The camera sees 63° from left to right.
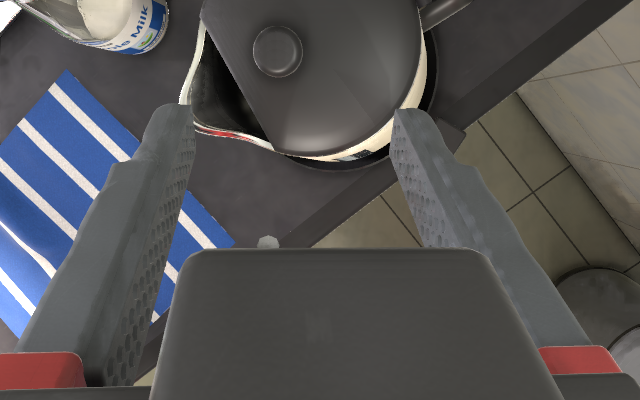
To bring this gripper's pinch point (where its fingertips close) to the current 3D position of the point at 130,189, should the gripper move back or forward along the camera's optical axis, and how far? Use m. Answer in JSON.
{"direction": "back", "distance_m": 0.051}

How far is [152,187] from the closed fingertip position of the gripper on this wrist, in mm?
60

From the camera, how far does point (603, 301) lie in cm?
110.3

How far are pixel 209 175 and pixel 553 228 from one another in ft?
3.430

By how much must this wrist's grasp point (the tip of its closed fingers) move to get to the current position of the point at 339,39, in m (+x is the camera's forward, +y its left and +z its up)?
(0.093, -0.018, 0.058)

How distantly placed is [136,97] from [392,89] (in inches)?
12.84

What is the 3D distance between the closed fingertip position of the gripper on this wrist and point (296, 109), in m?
0.106

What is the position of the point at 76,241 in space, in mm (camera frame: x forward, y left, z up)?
(101, 47, -8)

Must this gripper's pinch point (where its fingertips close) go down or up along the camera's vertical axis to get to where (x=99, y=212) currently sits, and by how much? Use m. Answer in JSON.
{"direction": "down", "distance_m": 0.025}

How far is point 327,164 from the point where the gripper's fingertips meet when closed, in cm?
31.1

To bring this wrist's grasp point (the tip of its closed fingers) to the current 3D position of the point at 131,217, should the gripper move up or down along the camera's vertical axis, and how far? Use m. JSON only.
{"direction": "down", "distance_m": 0.026}

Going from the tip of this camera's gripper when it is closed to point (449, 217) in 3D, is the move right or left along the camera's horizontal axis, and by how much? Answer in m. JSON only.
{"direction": "right", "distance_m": 0.037}

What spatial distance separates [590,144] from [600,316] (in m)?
0.355

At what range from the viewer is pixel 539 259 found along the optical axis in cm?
130.7

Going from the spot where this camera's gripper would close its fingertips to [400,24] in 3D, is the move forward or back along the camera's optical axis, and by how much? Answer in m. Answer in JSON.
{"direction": "forward", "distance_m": 0.092}

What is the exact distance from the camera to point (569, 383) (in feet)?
0.215

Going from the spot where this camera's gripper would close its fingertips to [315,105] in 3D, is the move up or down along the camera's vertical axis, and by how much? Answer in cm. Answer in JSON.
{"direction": "up", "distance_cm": 2.6}

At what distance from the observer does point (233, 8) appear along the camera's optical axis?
0.265 meters

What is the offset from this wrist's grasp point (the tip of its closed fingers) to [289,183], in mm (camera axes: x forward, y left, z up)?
(337, 21, -6)

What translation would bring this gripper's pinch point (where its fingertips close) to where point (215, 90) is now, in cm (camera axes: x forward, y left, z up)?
(14.2, 5.4, 4.3)
